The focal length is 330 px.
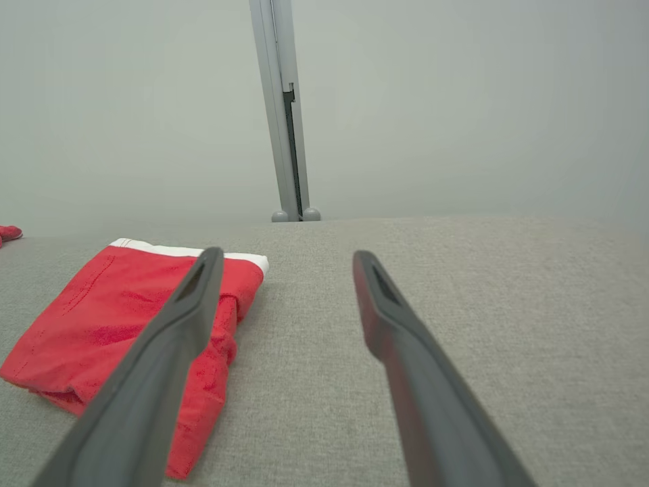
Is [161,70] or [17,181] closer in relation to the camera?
[161,70]

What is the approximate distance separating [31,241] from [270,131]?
447mm

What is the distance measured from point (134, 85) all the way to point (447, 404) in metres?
0.75

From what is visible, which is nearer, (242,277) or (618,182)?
(242,277)

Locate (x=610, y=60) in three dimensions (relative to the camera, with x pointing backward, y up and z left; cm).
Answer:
(-55.1, 29.5, -46.0)

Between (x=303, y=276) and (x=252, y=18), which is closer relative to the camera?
(x=303, y=276)

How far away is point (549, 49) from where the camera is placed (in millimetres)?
549

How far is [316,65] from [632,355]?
0.57 meters

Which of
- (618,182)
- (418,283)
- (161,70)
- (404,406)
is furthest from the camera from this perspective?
(618,182)

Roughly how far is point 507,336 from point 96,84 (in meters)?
0.79

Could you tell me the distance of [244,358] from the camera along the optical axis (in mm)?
238

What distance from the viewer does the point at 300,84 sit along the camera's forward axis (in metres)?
0.60

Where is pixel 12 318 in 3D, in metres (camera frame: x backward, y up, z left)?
(-0.287, -0.073, 0.301)

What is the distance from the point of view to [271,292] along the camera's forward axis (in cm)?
30.0

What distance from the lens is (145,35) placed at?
562 millimetres

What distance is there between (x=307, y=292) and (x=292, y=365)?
0.08 meters

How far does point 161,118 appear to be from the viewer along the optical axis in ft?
2.09

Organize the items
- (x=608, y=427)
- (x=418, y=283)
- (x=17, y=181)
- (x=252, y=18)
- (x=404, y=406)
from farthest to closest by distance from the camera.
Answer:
(x=17, y=181) > (x=252, y=18) > (x=418, y=283) > (x=608, y=427) > (x=404, y=406)

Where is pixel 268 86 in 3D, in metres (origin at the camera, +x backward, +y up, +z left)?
(-0.602, 0.290, 0.104)

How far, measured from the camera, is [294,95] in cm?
61.5

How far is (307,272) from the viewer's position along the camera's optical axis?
0.32 meters

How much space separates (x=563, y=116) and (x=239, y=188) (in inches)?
24.25

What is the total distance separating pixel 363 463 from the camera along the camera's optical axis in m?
0.18
